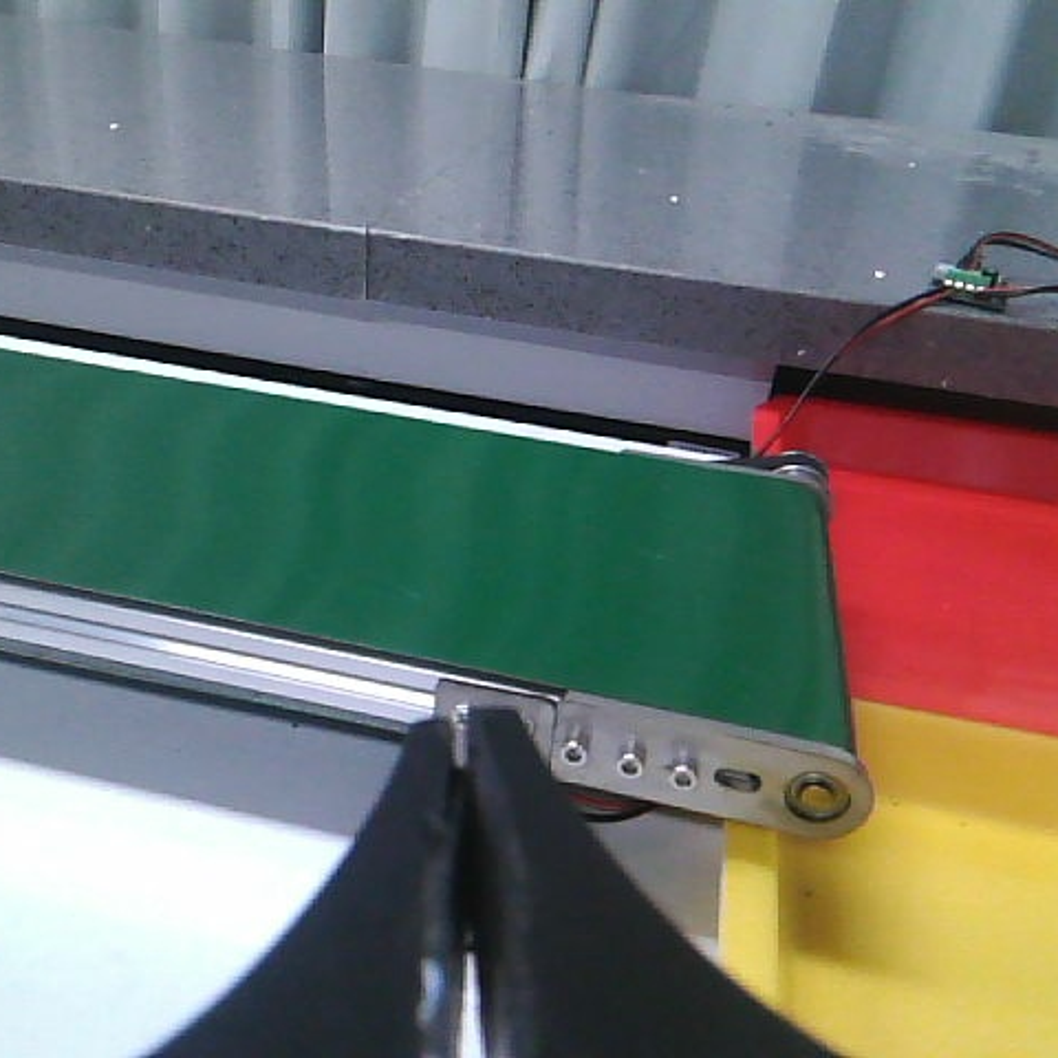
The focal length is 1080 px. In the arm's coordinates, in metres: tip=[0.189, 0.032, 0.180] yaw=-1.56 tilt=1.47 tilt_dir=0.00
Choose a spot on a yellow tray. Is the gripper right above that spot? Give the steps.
Yellow tray: at (988, 920)
Spot straight below the gripper: below the image
Error right in the image ≈ 0.161 m
Error up in the image ≈ 0.142 m
Image right, in the arm's axes = (cos(yaw), sin(yaw)) = (cos(-1.56), sin(-1.56)) = (0.011, -1.000)
Image up, in the arm's axes = (-sin(yaw), cos(yaw)) = (1.000, 0.011)
Move = error right * image right + error up * image up = 0.161 * (0.011, -1.000) + 0.142 * (1.000, 0.011) = (0.144, -0.159) m
New position = tip + move = (0.189, 0.032) + (0.144, -0.159) = (0.333, -0.127) m
Distance to move = sqrt(0.144^2 + (-0.159)^2) = 0.215 m
Lined up (within 0.02 m)? 0.215 >= 0.02, so no
